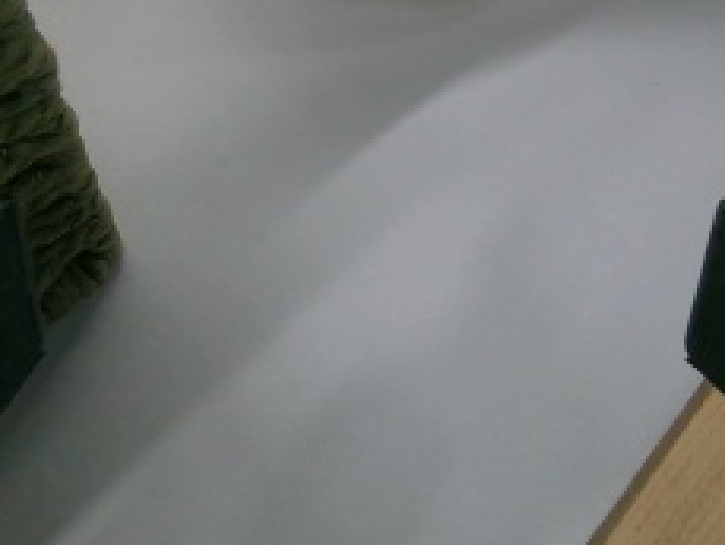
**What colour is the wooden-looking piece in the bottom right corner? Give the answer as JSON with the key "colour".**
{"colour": "light brown"}

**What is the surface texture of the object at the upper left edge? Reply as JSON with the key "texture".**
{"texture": "rough and ridged, like wound cord"}

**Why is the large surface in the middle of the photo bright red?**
It isn't red; it's pale grey.

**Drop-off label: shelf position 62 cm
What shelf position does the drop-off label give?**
The label gives a shelf position of 62 cm.

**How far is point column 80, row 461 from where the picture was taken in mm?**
127

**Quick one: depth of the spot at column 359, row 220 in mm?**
157

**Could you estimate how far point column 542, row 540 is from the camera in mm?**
130

